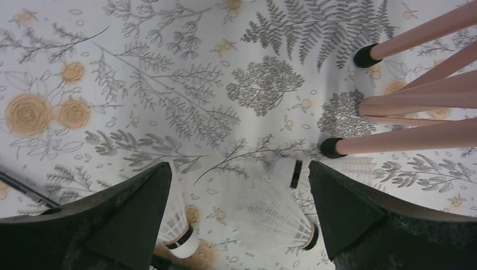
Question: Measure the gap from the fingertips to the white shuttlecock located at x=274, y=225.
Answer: I estimate 111 mm.

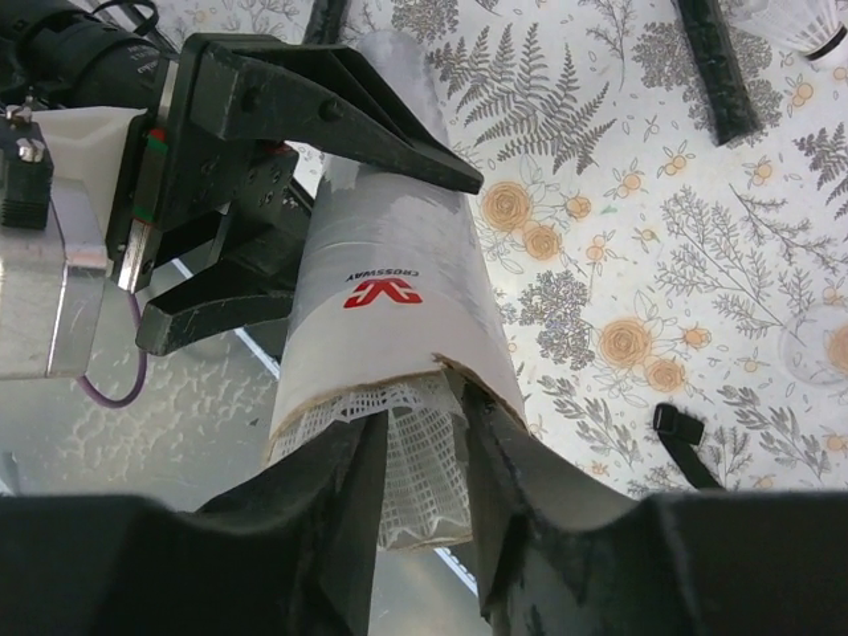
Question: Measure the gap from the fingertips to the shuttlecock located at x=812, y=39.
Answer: I estimate 423 mm.

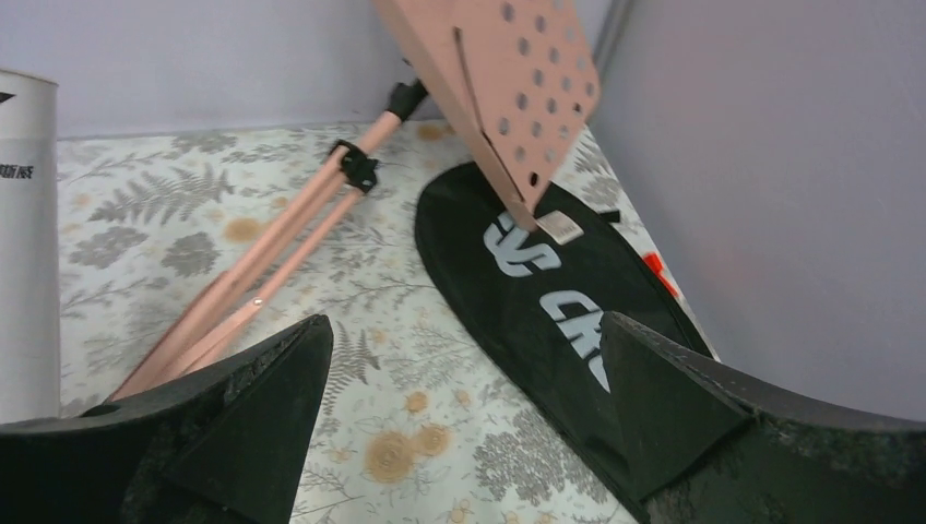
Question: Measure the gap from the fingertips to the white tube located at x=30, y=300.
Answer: I estimate 210 mm.

